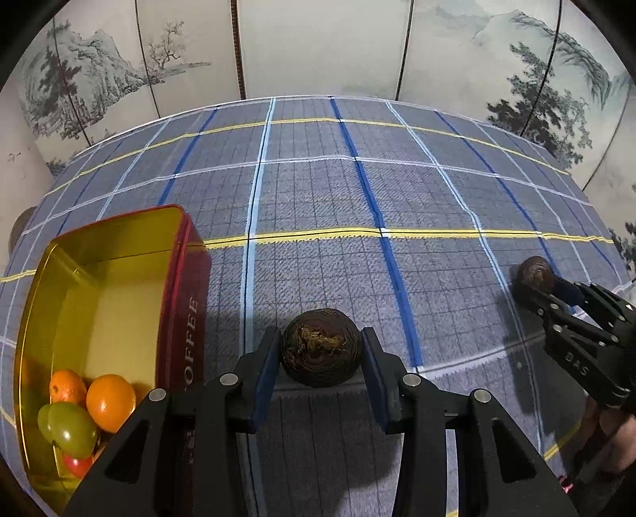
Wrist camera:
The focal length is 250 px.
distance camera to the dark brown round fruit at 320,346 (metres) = 0.102
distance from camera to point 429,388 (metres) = 0.070
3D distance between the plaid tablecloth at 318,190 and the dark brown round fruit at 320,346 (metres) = 0.152
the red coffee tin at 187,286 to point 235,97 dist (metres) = 0.767
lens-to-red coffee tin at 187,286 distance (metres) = 0.124
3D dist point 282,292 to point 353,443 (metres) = 0.104
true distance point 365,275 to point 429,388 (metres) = 0.104
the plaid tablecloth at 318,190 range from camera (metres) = 0.213
